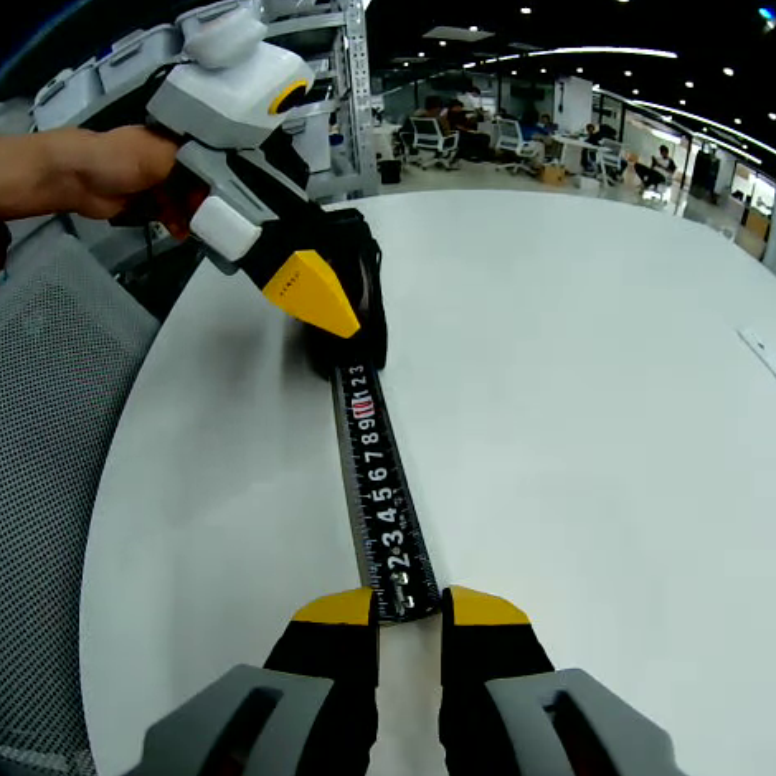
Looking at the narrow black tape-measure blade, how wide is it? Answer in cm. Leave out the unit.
2.5

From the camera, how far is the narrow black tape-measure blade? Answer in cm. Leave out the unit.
12.1

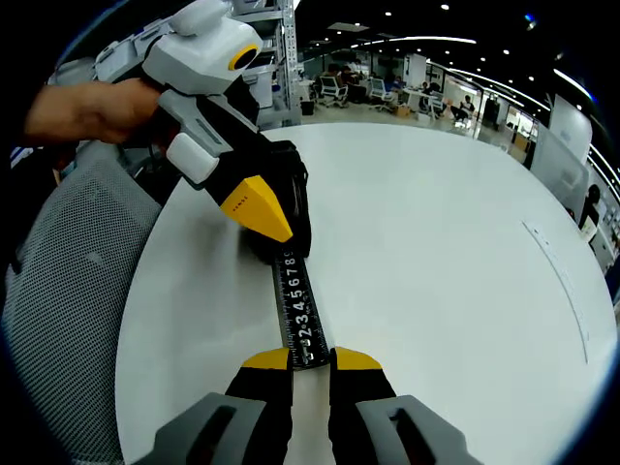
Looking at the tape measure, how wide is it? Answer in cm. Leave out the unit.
2.4

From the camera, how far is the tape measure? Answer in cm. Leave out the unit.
12.2

